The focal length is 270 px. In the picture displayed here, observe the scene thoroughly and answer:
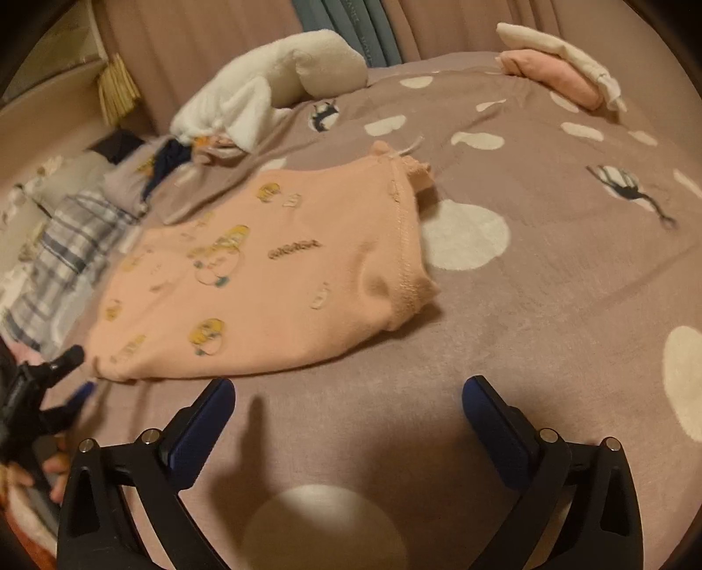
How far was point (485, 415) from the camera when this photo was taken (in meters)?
0.077

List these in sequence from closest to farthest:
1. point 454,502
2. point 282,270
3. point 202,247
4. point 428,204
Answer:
point 454,502 → point 282,270 → point 428,204 → point 202,247

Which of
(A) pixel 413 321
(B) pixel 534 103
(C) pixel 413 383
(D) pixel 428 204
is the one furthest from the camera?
(B) pixel 534 103

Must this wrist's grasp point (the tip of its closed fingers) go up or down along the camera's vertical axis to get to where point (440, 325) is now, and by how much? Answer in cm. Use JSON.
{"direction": "up", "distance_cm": 2.5}

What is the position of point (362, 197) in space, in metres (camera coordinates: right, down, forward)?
(0.007, -0.061, 0.152)

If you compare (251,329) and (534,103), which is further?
(534,103)

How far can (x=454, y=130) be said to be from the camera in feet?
0.918

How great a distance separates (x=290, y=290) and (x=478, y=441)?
117 mm

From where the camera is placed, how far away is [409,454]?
8.6 centimetres

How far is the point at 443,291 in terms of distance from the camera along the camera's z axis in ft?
0.432

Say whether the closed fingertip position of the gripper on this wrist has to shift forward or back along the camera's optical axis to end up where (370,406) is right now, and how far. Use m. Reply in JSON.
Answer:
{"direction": "back", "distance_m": 0.026}

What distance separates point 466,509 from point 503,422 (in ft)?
0.113

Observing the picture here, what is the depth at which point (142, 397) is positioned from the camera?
5.41 inches

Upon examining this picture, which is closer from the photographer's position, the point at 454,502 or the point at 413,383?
the point at 454,502

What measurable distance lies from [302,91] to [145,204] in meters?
0.464

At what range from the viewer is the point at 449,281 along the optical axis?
5.29 inches

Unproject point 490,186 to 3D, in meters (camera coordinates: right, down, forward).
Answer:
(0.111, -0.091, 0.181)

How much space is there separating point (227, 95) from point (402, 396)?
2.201 ft

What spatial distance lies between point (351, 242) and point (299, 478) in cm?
11.5

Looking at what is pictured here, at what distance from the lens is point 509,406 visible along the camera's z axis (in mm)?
73

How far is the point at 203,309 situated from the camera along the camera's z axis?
160 mm

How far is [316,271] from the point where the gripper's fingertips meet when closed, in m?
0.057

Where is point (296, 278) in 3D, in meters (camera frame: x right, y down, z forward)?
(-0.030, -0.012, 0.147)

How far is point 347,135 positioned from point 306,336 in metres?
0.381

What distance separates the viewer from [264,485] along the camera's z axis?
0.090 m

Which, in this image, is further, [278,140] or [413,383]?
[278,140]

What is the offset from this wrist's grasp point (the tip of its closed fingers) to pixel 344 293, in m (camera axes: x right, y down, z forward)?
(-0.004, -0.040, 0.000)
